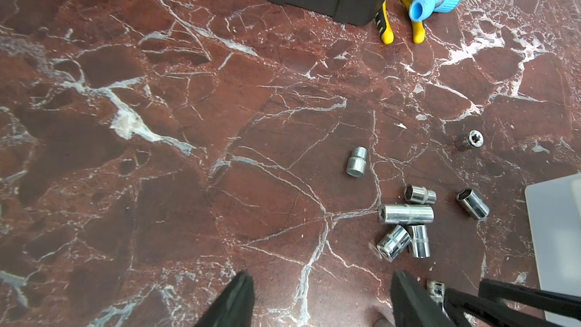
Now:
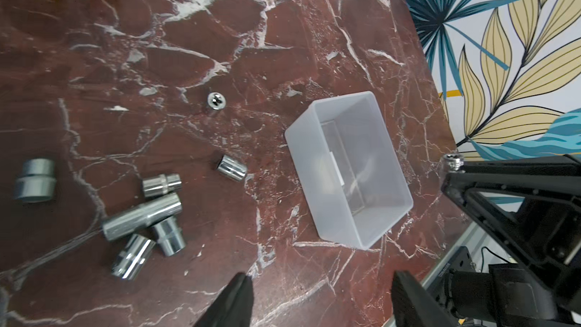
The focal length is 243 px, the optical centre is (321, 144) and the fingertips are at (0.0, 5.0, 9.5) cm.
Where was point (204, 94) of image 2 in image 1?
[459, 129]
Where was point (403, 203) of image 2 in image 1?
out of view
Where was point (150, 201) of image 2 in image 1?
[413, 205]
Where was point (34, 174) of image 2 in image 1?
[360, 157]
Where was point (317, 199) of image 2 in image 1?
[553, 277]
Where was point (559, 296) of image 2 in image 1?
out of view
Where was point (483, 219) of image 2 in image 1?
out of view
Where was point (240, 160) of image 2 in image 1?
[477, 199]
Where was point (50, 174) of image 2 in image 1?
[365, 160]
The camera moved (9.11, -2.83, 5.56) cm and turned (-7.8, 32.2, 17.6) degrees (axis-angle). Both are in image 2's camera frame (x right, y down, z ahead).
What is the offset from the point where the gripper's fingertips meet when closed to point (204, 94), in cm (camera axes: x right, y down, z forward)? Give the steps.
Same point in image 1: (459, 129)
Lens distortion: small
Corrected for the turn = (459, 129) rotated by (7.8, -32.2, -17.6) degrees = (299, 82)
Shift in x = 299 − 204 = 95 px
Pixels from centre = 299 − 321 = -22 px
Depth = (focal length × move right − pixels from centre × move ahead) / shift = (243 × 9.11 − (-22) × 5.56) / 95 = (2213.73 − (-122.32)) / 95 = 2336.05 / 95 = 24.6 cm
Right of the camera ≈ -11.8 cm
Down from the camera ≈ -4.7 cm
Offset = (right, down, depth) − fingertips = (-11.8, -4.7, 24.6) − (0.0, 5.0, 9.5) = (-11.8, -9.7, 15.1) cm
If I closed now, would that point be between the fingertips? no
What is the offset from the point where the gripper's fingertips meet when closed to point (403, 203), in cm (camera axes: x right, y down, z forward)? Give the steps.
Same point in image 1: out of view, so can't triangulate
Depth by eye ≈ 30.4 cm
Right of the camera ≈ 10.4 cm
Down from the camera ≈ 7.0 cm
Offset = (right, down, depth) − fingertips = (10.4, 7.0, 30.4) − (0.0, 5.0, 9.5) = (10.4, 2.0, 20.9) cm
If I closed now, would that point be between the fingertips? no
